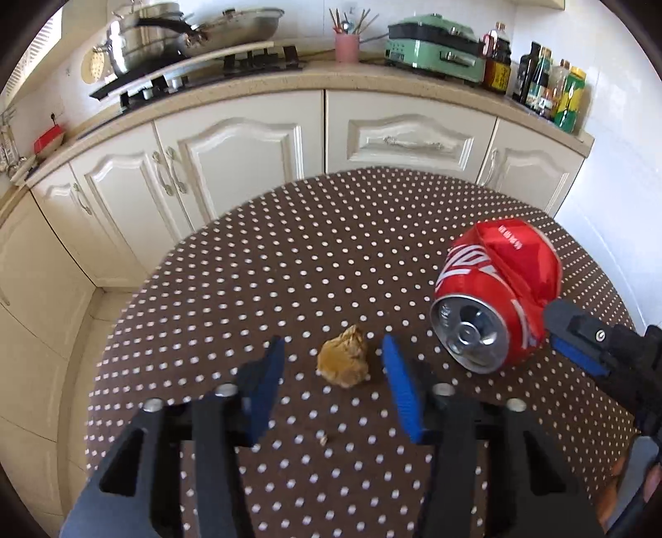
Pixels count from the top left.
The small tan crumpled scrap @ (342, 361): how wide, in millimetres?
Something like 28 millimetres.

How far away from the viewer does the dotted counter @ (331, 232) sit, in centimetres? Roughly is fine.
Looks like 21 centimetres.

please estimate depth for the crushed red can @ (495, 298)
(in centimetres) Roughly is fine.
Depth: 10 centimetres.

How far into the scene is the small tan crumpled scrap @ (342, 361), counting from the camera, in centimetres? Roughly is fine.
Around 13 centimetres.

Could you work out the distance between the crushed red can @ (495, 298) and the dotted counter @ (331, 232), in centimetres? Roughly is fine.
Approximately 14 centimetres.

